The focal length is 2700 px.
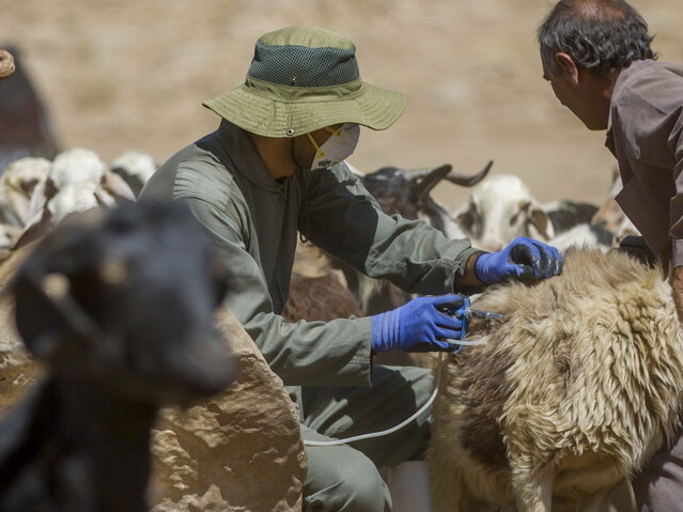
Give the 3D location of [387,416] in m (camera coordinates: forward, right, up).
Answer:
(10.01, 0.17, -0.59)

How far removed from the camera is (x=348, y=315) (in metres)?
12.1

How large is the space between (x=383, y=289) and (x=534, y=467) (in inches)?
175

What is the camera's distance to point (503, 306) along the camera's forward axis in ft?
30.4

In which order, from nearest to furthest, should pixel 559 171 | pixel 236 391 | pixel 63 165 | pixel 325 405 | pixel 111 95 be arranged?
pixel 236 391 → pixel 325 405 → pixel 63 165 → pixel 559 171 → pixel 111 95

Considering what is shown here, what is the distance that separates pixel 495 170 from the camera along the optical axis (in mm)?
32544

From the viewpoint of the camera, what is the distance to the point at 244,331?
321 inches

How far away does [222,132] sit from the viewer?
9.23 metres

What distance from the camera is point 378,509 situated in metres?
9.05

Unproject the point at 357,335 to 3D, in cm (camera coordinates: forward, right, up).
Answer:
(858, 5, -25)

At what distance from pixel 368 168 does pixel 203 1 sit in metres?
16.9

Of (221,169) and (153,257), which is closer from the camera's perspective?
(153,257)

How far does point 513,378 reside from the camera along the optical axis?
29.6 ft

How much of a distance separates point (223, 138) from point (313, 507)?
1.28 m

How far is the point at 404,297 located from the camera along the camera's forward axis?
13219 mm

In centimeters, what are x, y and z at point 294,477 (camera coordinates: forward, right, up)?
(866, -15, -71)

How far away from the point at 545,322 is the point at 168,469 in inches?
56.5

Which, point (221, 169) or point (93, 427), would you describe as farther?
point (221, 169)

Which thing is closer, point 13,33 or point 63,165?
point 63,165

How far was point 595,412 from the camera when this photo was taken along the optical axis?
28.8 feet

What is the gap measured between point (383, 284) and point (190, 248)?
9081 mm

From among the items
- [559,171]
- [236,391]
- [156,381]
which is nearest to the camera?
[156,381]

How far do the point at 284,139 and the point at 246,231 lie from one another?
1.09ft
